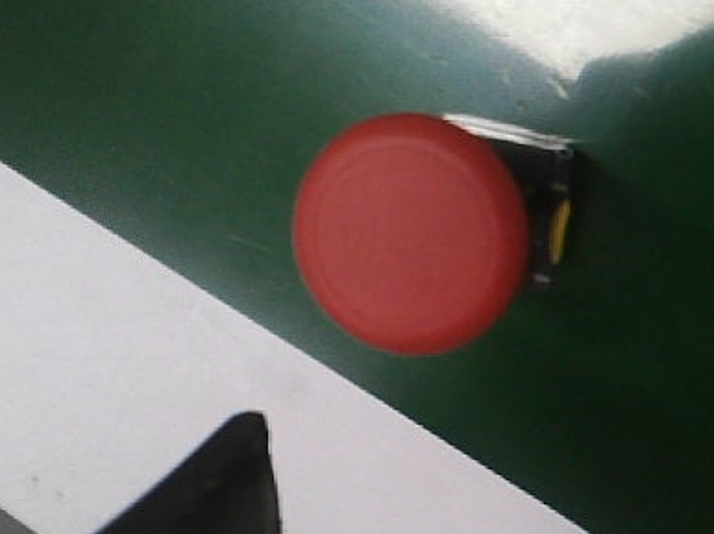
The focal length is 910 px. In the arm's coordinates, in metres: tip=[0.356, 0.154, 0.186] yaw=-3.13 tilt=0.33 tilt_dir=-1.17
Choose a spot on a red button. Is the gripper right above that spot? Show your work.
Red button: at (411, 218)
Spot straight below the gripper: (566, 336)
Offset right in the picture ≈ -0.017 m
Offset up in the picture ≈ 0.032 m
Picture right, in the arm's axes = (cos(yaw), sin(yaw)) = (cos(-3.13), sin(-3.13)) = (-1.000, -0.012)
Picture up, in the arm's axes = (-sin(yaw), cos(yaw)) = (0.012, -1.000)
Move = offset right × picture right + offset up × picture up = -0.017 × (-1.000, -0.012) + 0.032 × (0.012, -1.000) = (0.017, -0.032) m
New position = tip + move = (0.356, 0.154) + (0.017, -0.032) = (0.373, 0.122) m
Distance to move = √(0.017² + (-0.032)²) = 0.036 m
Lined up (within 0.02 m)? 0.036 ≥ 0.02, so no
